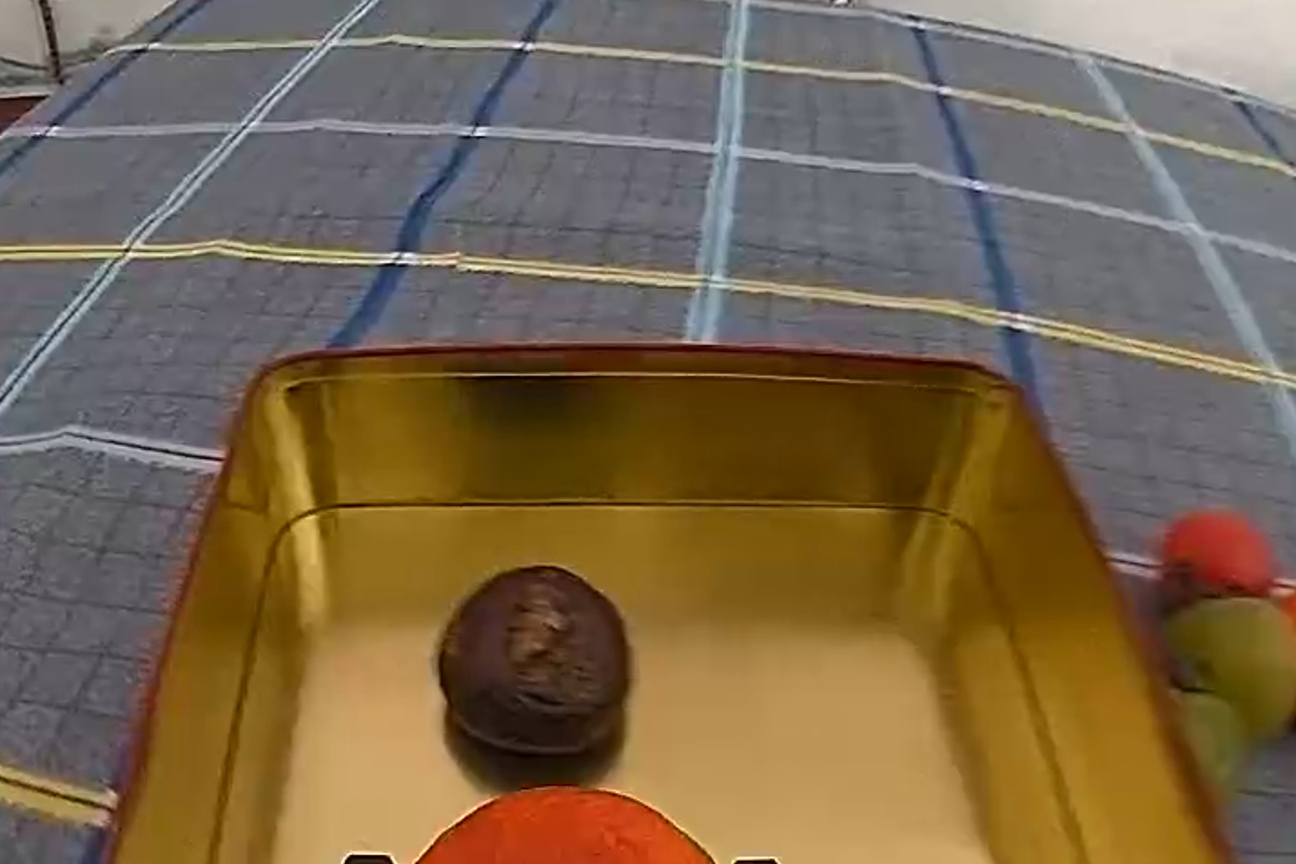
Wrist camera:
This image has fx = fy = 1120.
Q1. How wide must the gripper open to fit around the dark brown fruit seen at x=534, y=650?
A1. 3.8 cm

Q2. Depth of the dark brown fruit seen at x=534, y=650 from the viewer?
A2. 21.9 cm

